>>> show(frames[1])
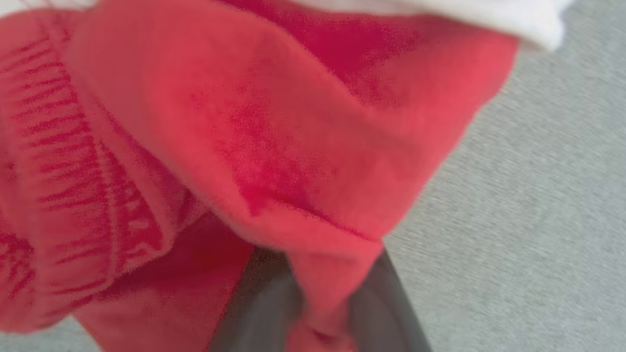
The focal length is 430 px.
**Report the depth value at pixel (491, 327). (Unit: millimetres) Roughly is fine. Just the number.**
195

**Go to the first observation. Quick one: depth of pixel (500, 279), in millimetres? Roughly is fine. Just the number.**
192

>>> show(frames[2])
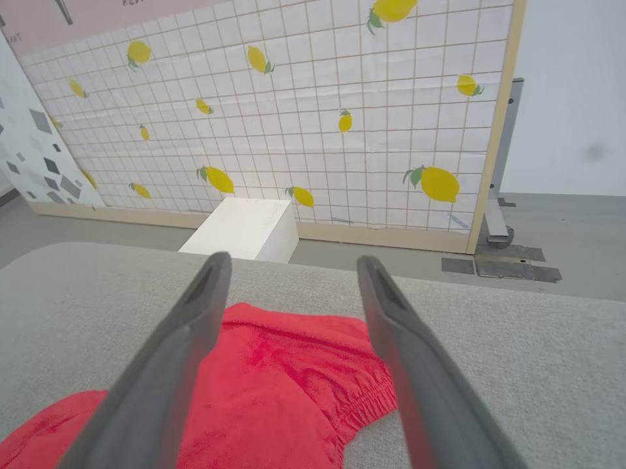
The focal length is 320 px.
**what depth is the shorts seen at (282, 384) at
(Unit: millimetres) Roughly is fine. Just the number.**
219

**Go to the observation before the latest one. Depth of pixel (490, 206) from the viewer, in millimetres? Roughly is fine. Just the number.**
185

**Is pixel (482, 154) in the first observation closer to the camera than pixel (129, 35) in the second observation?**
Yes

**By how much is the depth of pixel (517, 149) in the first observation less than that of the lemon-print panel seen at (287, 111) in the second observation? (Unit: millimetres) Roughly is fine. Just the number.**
551

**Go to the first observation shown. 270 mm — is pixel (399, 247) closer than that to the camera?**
Yes

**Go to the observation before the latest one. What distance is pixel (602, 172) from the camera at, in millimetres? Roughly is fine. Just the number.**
196

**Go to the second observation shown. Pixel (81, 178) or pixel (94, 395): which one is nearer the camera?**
pixel (94, 395)

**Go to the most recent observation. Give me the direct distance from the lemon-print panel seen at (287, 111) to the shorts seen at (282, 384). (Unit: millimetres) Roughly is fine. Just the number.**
645

